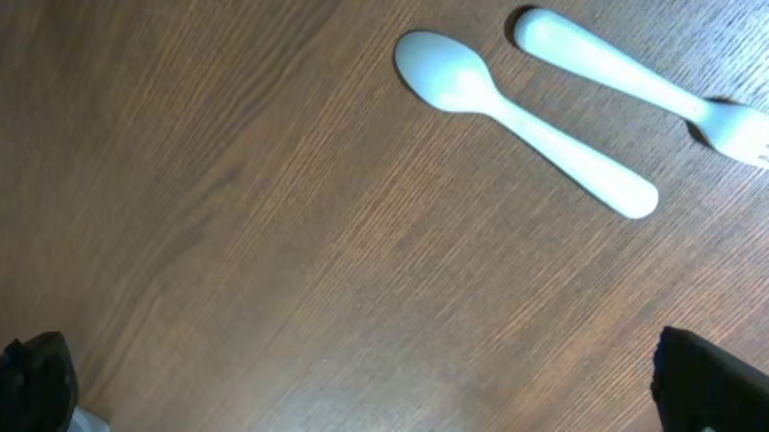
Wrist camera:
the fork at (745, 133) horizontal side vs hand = Right.
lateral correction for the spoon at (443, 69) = Right.
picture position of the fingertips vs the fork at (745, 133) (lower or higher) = Lower.
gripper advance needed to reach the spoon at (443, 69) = 20.3 centimetres.
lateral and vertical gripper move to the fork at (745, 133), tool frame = 19.2 centimetres to the right / 3.4 centimetres down.
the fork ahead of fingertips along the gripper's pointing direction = 18.6 centimetres.
